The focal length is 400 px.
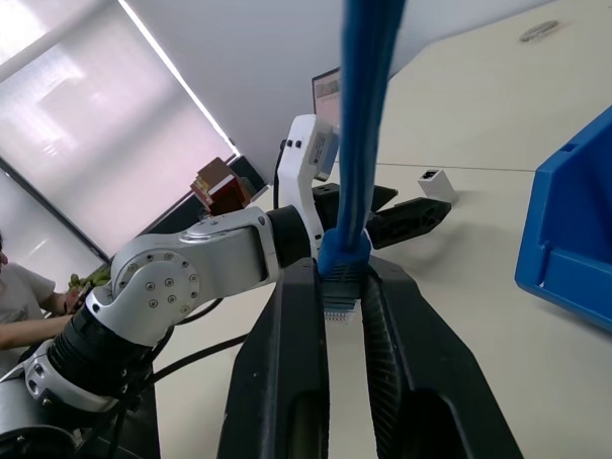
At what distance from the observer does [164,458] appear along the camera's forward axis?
1.052ft

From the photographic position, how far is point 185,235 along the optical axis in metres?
0.27

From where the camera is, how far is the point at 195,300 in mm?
264

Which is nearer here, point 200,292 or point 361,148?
point 361,148

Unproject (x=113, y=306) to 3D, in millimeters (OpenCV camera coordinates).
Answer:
(-120, 48, 244)

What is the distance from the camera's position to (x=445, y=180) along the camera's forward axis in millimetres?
341

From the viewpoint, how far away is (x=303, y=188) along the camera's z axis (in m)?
0.26

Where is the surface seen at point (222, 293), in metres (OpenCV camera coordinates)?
(-0.059, 0.045, 0.276)

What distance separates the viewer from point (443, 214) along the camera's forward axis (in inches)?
12.23

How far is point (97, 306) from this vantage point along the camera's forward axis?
0.25 meters

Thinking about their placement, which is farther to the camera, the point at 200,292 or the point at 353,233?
the point at 200,292

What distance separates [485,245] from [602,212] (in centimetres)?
10.0

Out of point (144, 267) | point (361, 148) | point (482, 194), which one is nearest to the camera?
point (361, 148)

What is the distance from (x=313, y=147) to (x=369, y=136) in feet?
0.65

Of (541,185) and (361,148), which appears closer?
(361,148)

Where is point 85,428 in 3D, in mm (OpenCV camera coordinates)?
(-147, 133, 258)

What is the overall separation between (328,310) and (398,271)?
0.95 inches

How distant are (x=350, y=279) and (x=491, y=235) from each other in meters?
0.25

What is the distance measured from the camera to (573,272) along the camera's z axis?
174 millimetres

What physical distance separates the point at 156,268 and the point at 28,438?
0.407 feet

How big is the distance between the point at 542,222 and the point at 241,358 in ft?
0.57

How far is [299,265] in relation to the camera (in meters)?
0.09

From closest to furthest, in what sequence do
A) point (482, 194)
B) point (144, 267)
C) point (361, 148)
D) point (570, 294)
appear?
1. point (361, 148)
2. point (570, 294)
3. point (144, 267)
4. point (482, 194)
